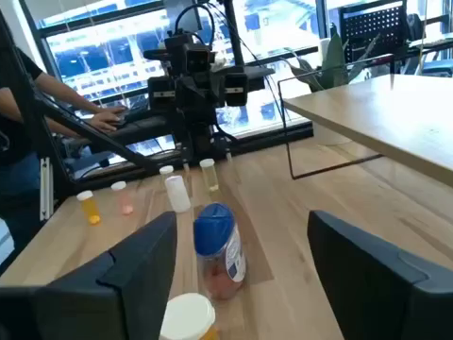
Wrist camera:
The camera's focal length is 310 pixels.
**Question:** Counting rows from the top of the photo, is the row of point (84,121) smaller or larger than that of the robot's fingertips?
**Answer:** The row number is smaller for point (84,121).

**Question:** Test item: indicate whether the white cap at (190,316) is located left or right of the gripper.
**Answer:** Pretty sure it's left.

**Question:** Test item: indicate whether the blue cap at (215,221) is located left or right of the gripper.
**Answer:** Pretty sure it's left.

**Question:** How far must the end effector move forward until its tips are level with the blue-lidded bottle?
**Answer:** Approx. 16.3 cm.

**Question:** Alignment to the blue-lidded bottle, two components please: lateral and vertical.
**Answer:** 0.7 cm to the left and 13.9 cm down, roughly.

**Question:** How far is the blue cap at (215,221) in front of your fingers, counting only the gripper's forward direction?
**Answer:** About 17.9 cm along the axis.

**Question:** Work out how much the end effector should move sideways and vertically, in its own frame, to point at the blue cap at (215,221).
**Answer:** To line the gripper up with the blue cap at (215,221) in its own frame, it should move 1.4 cm to the left and 10.3 cm down.

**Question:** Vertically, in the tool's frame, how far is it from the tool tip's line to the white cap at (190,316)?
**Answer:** Nudge it 13.3 cm down.

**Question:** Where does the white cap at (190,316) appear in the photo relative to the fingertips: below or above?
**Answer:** The white cap at (190,316) appears below the fingertips in the photo.

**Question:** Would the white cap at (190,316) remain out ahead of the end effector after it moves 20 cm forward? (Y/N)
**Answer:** N

